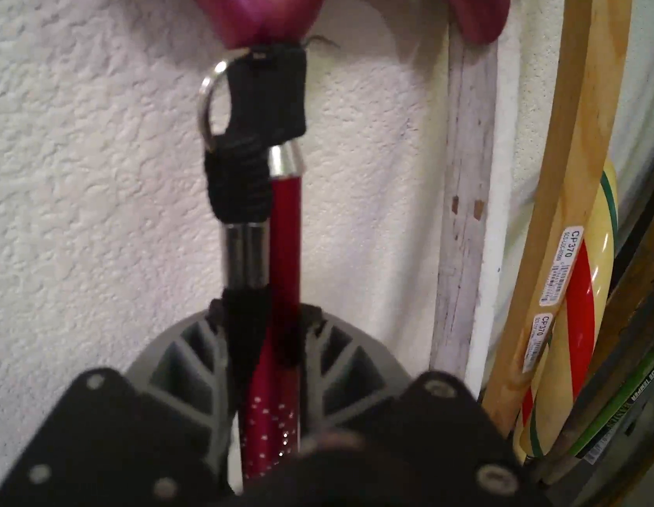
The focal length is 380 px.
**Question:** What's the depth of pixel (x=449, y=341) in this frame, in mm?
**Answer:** 170

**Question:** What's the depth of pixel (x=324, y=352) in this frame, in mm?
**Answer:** 100

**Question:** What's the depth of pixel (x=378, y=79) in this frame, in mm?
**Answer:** 135

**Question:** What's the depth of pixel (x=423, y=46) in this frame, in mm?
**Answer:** 137

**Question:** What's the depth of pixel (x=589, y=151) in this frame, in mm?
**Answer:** 153

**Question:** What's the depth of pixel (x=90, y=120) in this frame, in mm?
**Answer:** 87

